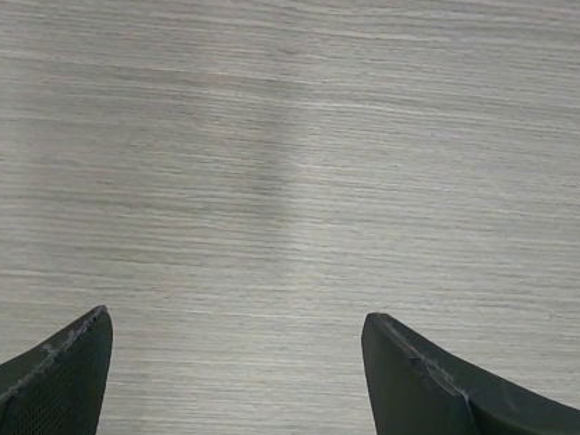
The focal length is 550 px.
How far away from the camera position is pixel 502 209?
0.315 metres

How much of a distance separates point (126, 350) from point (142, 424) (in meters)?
0.046

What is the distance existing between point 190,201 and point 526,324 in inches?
8.19

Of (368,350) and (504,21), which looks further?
(504,21)

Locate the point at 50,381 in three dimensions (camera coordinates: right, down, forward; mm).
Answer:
(-44, 30, 96)

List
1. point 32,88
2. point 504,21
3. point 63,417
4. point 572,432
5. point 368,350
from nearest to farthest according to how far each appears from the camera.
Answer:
point 572,432 → point 63,417 → point 368,350 → point 32,88 → point 504,21

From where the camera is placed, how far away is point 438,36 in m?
0.298

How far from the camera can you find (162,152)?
0.941ft

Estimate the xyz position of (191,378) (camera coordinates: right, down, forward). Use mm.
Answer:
(-56, 92, 305)

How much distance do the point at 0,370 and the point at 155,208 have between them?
7.78 inches

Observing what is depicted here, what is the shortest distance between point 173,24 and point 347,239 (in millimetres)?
145

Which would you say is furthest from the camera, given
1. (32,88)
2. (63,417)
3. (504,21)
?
(504,21)

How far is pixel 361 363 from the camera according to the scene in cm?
31.7

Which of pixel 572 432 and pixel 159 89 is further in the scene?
pixel 159 89

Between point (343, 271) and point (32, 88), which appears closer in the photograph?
point (32, 88)

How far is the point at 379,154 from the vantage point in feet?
0.991

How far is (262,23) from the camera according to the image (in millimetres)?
285

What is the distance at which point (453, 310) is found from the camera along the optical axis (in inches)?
12.60

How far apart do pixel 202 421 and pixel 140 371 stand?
0.048 m

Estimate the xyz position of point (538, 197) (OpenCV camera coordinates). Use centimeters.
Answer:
(13.9, -1.1, 31.7)

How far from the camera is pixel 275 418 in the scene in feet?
1.034

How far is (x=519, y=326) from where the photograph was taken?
0.327 m

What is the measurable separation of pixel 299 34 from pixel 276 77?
24 millimetres
